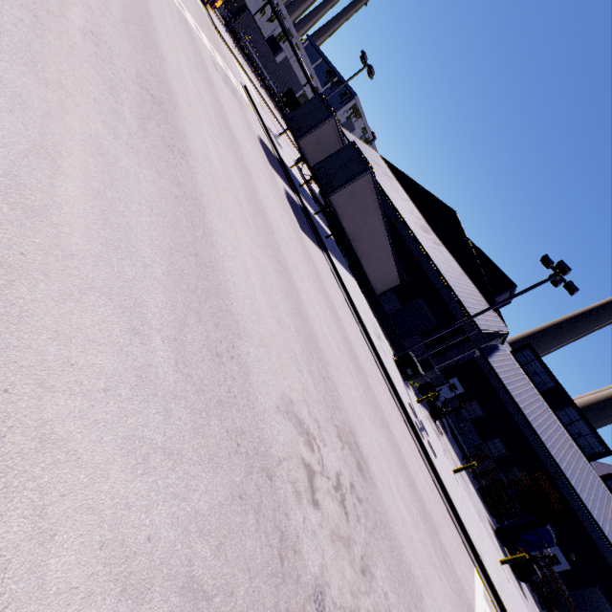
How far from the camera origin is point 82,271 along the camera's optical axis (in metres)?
3.14

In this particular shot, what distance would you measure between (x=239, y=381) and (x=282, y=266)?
212 inches

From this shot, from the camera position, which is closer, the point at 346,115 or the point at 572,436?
the point at 572,436

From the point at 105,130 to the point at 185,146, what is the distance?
2.83 metres

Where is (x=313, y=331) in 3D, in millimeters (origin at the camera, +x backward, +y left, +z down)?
(-8664, -203, 717)

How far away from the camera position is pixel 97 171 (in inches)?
163

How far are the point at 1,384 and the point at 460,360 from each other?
31.9 metres

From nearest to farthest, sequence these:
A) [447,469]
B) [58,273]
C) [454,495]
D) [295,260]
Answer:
[58,273] < [295,260] < [454,495] < [447,469]

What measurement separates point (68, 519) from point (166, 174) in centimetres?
558

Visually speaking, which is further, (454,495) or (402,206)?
(402,206)

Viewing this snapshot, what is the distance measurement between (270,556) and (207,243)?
193 inches

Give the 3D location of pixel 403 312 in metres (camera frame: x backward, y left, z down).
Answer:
(-29.00, -9.20, 0.59)

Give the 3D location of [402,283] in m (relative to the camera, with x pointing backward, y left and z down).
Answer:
(-29.84, -9.37, -2.19)

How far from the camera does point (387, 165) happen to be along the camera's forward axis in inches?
1347

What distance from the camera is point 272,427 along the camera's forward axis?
15.0 feet

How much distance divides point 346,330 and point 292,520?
8959 millimetres

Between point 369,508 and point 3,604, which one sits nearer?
point 3,604

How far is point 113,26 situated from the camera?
740cm

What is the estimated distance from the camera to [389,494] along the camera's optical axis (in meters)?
7.30

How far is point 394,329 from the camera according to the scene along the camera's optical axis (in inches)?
1129

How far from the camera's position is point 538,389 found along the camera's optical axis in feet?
97.5

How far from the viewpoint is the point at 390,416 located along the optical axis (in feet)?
37.6

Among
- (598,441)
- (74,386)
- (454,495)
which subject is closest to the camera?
(74,386)
